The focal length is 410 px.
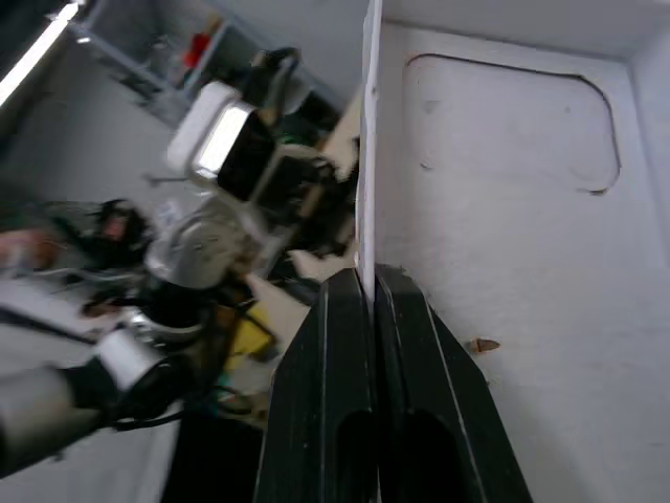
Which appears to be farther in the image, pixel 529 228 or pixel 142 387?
pixel 142 387

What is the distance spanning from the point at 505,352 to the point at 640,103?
128mm

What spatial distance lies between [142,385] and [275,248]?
0.171m

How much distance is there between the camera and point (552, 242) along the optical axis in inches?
5.34

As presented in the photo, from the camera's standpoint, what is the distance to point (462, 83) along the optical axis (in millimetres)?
160

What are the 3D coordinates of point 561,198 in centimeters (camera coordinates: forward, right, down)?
(14.4, 8.2, -1.8)

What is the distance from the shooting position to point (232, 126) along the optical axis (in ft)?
0.585

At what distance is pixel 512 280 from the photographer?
128 mm

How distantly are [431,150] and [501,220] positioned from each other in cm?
3.4

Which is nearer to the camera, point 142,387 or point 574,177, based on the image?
point 574,177

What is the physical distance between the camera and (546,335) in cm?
12.1

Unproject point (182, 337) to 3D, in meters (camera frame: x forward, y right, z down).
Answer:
(0.321, -0.115, 0.068)

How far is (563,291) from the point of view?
0.129m

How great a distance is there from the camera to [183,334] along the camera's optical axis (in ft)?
1.052

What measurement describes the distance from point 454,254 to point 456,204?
18 millimetres

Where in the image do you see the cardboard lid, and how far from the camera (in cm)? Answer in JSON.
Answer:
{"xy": [504, 209], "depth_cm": 13.8}

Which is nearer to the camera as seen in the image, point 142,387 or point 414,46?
point 414,46

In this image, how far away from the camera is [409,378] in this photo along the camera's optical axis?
6.1cm
